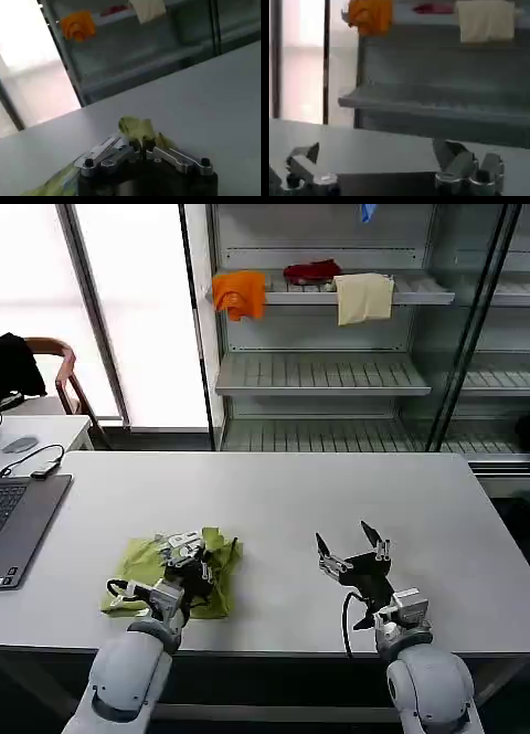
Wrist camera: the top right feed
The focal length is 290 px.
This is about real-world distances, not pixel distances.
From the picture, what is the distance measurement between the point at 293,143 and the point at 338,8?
0.771 meters

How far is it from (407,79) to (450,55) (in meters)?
0.255

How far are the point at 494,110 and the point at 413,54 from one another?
526mm

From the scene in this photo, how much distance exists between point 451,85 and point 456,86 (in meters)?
0.027

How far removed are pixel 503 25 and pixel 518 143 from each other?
0.681 metres

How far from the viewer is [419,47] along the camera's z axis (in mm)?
1516

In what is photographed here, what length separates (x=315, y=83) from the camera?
1909 mm

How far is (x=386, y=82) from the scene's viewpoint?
1.586m

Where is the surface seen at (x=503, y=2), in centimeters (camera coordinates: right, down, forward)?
(37.9, -35.2, 108.2)

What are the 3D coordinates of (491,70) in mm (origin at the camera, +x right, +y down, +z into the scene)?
(454, -140, 1484)

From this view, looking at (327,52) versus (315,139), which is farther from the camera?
(327,52)

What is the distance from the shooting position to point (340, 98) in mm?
1247

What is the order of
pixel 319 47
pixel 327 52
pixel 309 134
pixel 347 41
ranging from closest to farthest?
pixel 309 134, pixel 327 52, pixel 347 41, pixel 319 47

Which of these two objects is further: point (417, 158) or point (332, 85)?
point (332, 85)

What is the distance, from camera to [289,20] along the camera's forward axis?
6.102 feet

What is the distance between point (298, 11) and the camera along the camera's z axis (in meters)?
1.836

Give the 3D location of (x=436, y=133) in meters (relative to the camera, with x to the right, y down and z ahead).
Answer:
(0.192, 0.188, 1.566)

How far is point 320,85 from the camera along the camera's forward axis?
6.244ft

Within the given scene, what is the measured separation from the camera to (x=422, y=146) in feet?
1.950

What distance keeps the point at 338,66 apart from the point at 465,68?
643 millimetres

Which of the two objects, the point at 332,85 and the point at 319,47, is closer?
the point at 332,85

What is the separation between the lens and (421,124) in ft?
5.132

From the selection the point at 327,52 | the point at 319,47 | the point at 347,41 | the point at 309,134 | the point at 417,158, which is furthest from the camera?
the point at 319,47
